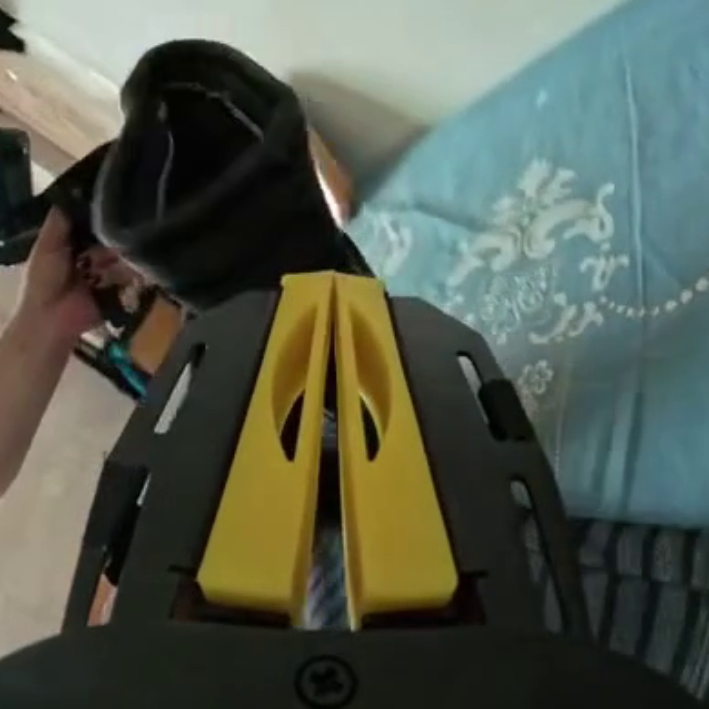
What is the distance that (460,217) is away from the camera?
624mm

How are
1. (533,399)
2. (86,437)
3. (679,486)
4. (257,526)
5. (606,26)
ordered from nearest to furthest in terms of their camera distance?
(257,526) → (679,486) → (533,399) → (606,26) → (86,437)

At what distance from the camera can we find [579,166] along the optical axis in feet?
1.53

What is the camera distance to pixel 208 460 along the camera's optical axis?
75 millimetres

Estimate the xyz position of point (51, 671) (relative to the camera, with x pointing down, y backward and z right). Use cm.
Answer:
(3.7, -4.5, -3.3)

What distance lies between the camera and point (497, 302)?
1.600 ft

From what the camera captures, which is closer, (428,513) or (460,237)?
(428,513)

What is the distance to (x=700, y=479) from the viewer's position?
0.801ft

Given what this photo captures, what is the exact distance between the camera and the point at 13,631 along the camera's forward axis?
8.171 feet

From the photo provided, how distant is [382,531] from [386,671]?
2.2cm

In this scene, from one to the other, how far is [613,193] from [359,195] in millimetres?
680

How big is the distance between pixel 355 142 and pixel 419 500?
102.0 cm

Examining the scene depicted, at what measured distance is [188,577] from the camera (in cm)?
6.3

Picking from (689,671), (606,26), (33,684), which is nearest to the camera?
(33,684)

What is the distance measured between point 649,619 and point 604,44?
60.0 cm

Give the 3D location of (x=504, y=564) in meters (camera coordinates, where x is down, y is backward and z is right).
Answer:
(0.029, -0.066, 0.021)

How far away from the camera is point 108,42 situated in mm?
968

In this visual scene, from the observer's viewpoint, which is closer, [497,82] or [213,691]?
[213,691]

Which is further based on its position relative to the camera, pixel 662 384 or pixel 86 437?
pixel 86 437

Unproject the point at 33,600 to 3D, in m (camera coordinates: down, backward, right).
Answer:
(1.546, -2.545, -1.896)

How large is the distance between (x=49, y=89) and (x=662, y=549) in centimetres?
186.8

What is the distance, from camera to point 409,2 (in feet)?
2.16

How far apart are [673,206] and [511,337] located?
17.8cm
